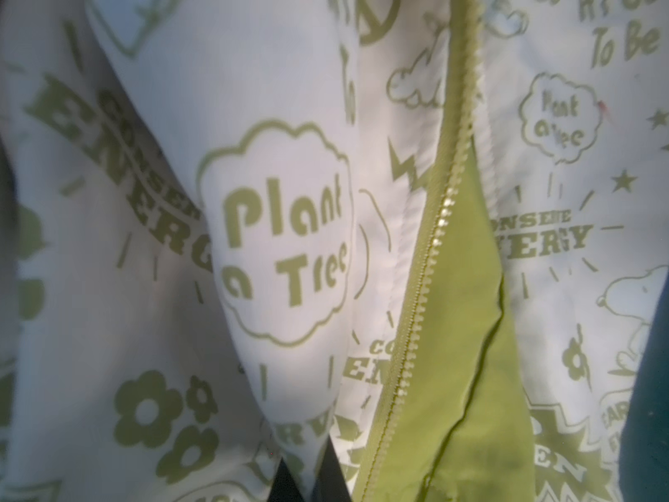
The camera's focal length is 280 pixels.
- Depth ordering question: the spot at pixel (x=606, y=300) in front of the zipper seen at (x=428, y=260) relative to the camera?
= No
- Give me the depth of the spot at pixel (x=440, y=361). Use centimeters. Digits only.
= 11.9
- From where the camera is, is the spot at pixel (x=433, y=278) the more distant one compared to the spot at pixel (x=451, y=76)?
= Yes
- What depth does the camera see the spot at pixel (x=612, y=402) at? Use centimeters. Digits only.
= 14.2
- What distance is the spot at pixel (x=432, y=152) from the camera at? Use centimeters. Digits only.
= 9.8
